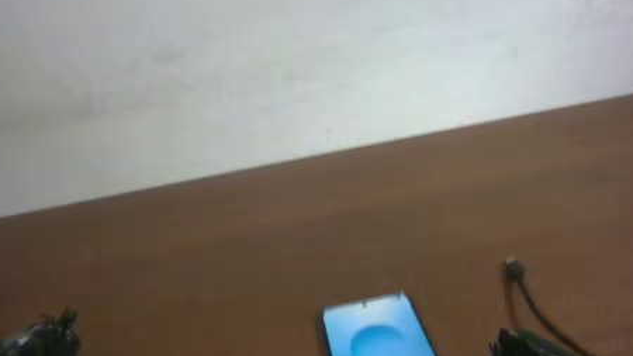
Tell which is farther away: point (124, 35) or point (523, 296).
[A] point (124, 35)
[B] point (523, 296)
[A] point (124, 35)
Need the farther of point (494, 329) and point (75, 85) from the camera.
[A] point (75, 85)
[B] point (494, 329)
[A] point (75, 85)
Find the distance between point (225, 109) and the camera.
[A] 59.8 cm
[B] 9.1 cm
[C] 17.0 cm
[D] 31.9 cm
[A] 59.8 cm
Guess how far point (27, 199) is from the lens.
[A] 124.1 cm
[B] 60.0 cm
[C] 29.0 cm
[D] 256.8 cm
[B] 60.0 cm
